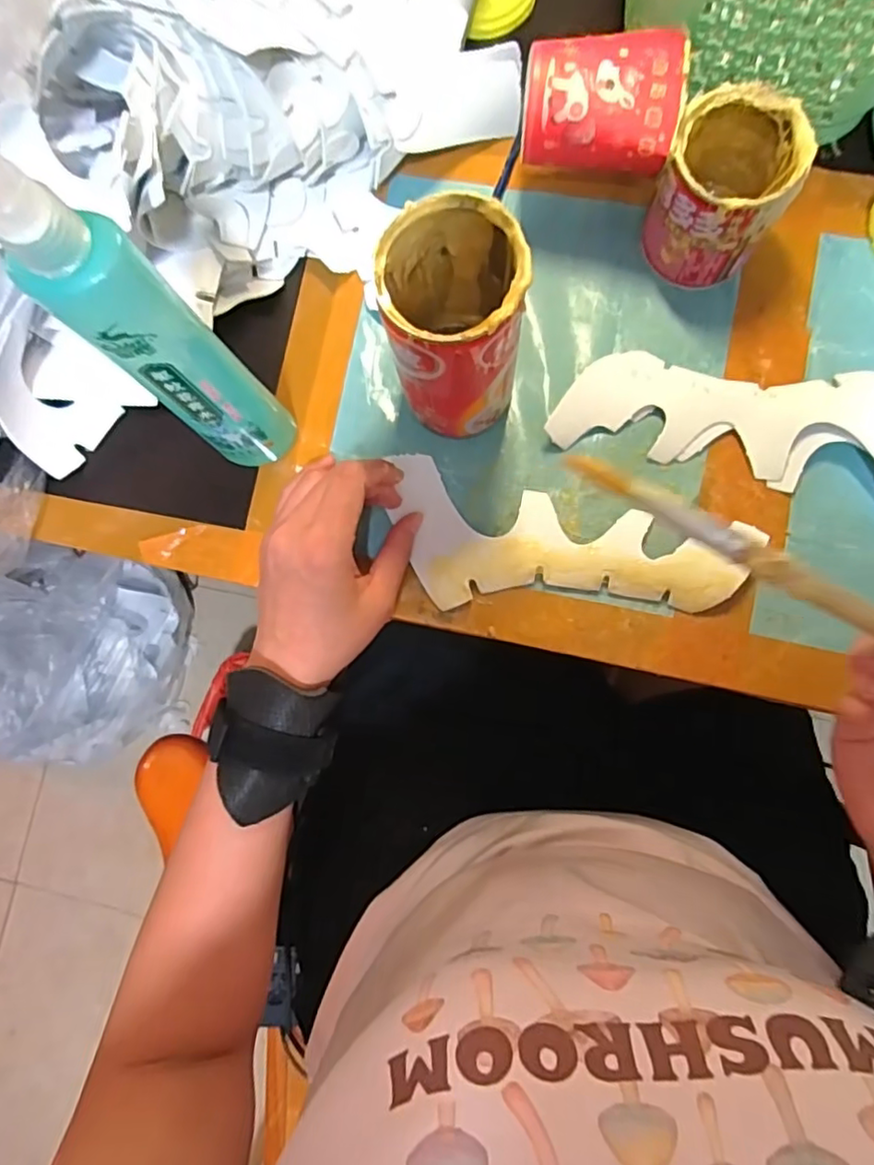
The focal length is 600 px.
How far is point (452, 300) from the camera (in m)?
0.275
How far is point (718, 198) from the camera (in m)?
0.299
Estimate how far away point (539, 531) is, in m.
0.339
